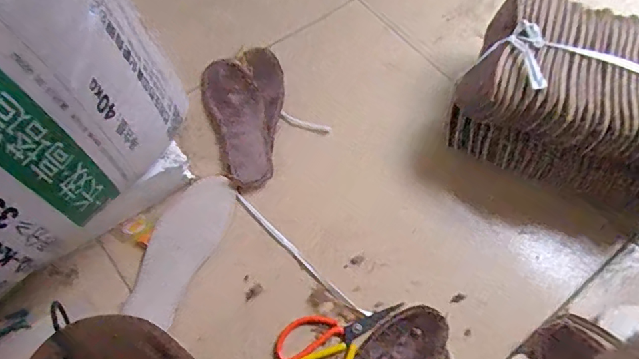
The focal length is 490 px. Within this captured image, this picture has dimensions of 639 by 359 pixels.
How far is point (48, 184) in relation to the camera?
0.45 meters

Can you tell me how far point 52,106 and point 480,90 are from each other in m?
0.52

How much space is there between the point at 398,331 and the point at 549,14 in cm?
48.2

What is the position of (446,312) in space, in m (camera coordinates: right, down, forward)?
(0.165, 0.176, 0.639)

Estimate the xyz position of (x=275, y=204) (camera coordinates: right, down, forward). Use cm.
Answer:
(-6.4, 3.7, 69.4)

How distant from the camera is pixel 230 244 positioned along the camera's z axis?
2.206 feet

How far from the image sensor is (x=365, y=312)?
63.4cm

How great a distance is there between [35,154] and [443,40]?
67.6 centimetres

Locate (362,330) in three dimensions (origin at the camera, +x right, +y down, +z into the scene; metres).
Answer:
(0.055, 0.194, 0.620)

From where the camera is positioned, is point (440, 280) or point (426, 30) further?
point (426, 30)

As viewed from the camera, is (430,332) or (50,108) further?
(430,332)

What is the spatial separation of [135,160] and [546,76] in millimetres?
531

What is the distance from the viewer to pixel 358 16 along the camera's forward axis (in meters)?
0.88

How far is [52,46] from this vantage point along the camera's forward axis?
0.41 metres

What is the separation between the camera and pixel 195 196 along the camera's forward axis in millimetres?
700

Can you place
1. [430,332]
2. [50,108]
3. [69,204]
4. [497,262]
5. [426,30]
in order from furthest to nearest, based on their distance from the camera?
[426,30] → [497,262] → [430,332] → [69,204] → [50,108]

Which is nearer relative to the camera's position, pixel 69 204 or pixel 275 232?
pixel 69 204

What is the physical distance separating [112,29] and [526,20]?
53.3 cm

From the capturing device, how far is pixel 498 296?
65.5cm

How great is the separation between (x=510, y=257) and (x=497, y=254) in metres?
0.02

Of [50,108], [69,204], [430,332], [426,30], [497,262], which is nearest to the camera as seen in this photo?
[50,108]

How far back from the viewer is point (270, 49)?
2.737 feet

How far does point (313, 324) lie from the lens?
0.62 meters
